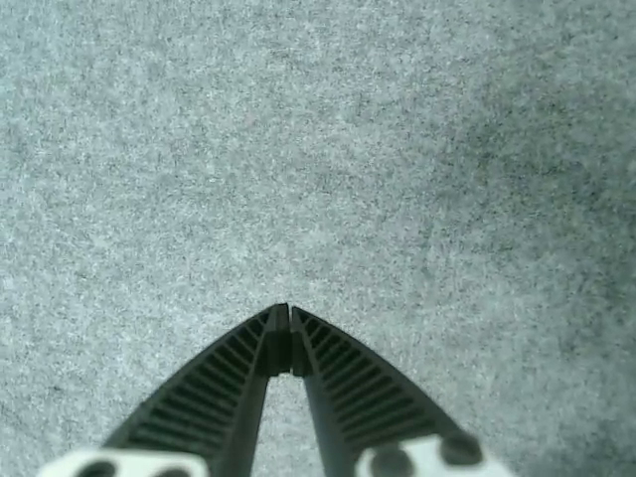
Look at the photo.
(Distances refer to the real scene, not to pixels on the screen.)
Distance (the point at [212, 296], the point at [474, 326]):
6.3 inches
the point at [611, 244] observed depth:
9.6 inches
more distant of the point at [54, 413] / the point at [565, 326]:
The point at [54, 413]
measured depth of the point at [474, 326]:
10.2 inches
the point at [611, 244] to the point at [54, 413] straight line:
14.3 inches
